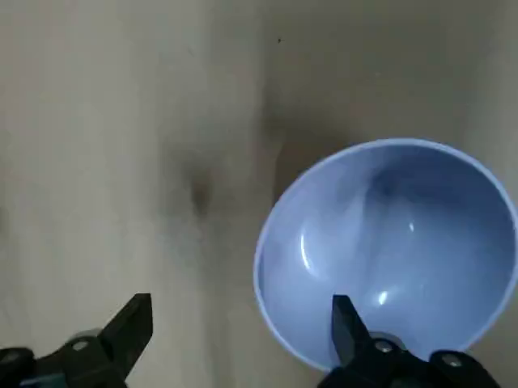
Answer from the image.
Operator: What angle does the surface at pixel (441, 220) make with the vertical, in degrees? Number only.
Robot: 37
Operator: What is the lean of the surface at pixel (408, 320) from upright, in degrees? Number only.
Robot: 30
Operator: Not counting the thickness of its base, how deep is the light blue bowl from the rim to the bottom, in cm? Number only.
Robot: 4.5
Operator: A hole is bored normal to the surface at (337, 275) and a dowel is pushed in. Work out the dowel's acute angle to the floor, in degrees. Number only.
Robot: 81
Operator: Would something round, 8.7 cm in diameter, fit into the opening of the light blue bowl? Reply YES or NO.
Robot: YES.
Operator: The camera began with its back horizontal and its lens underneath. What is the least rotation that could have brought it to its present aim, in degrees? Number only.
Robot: 15
